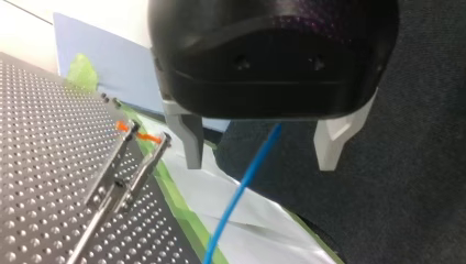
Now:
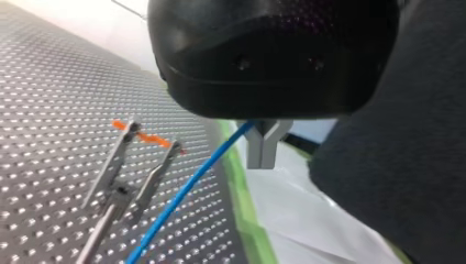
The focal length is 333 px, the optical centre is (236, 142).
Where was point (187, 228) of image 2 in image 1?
[130, 221]
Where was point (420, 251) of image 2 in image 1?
[310, 212]
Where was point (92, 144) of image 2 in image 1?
[16, 153]
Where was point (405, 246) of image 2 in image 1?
[299, 211]
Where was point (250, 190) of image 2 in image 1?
[173, 181]
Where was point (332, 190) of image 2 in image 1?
[237, 173]
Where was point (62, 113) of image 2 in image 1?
out of view
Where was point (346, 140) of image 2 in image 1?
[245, 127]
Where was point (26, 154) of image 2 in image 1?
out of view
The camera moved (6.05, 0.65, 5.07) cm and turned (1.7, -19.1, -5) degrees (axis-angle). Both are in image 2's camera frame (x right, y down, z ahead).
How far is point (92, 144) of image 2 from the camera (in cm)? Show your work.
In image 1: (16, 153)
Lens distortion: small
With the camera's turn undone = (16, 153) rotated by (-1.7, 19.1, 5) degrees = (150, 149)
Parallax in x = 150 - 92 = 58 px
Pixels from centre = 150 - 236 = -86 px
Depth = (focal length * move right - pixels from centre * move ahead) / parallax = (333 * 6.05 - (-86) * 5.07) / 58 = (2014.65 - (-436.02)) / 58 = 2450.67 / 58 = 42.3 cm
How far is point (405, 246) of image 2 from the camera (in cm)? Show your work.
In image 1: (299, 211)
Lens distortion: small
With the camera's turn undone = (299, 211) rotated by (-1.7, 19.1, 5) degrees = (420, 242)
Parallax in x = 420 - 405 = 15 px
Pixels from centre = 420 - 236 = 184 px
Depth = (focal length * move right - pixels from centre * move ahead) / parallax = (333 * 6.05 - 184 * 5.07) / 15 = (2014.65 - 932.88) / 15 = 1081.77 / 15 = 72.1 cm
